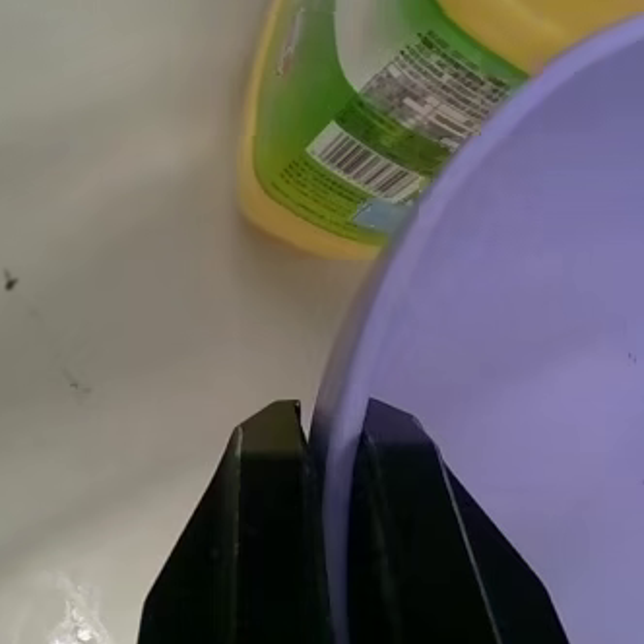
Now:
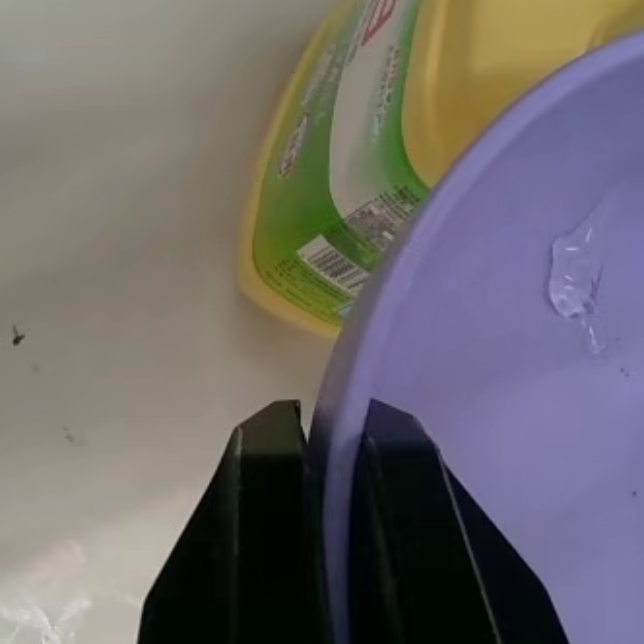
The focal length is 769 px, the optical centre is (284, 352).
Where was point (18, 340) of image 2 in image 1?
[11, 284]
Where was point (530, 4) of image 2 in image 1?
out of view
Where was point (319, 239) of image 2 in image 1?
[330, 126]
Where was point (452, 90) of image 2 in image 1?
out of view
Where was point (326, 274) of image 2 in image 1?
[340, 170]
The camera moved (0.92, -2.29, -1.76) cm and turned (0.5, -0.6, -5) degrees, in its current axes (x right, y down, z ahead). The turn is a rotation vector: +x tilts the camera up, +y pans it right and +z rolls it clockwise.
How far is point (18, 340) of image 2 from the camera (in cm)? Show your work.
Same point in image 1: (11, 284)
Lens distortion: small
Corrected for the turn = (11, 284) rotated by (-0.5, 0.6, 5) degrees = (27, 268)
Shift in y = 268 - 340 = -72 px
Pixels from centre = 268 - 352 = -84 px
Depth = (focal length * move down - pixels from centre * move ahead) / shift = (769 * (-2.29) - (-84) * (-1.76)) / (-72) = (-1761.01 - 147.84) / (-72) = -1908.85 / (-72) = 26.5 cm
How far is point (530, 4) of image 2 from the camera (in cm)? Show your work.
Same point in image 1: out of view, so can't triangulate
Depth: about 14.9 cm
